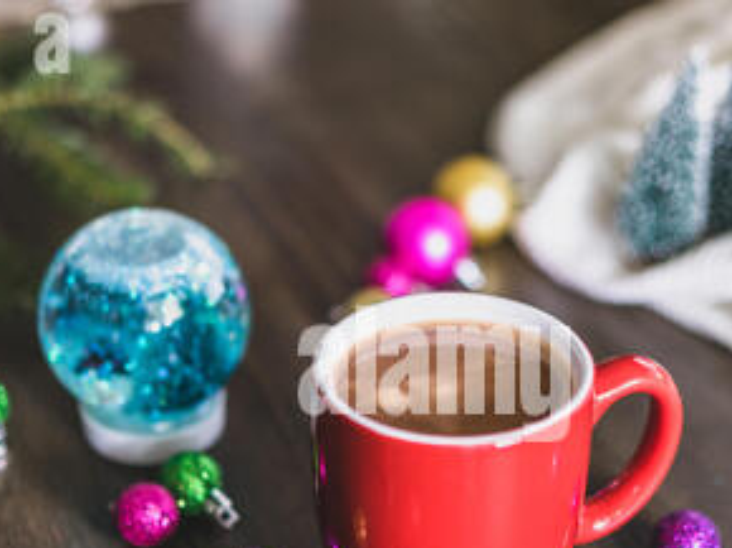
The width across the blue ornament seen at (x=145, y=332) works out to 70 mm.
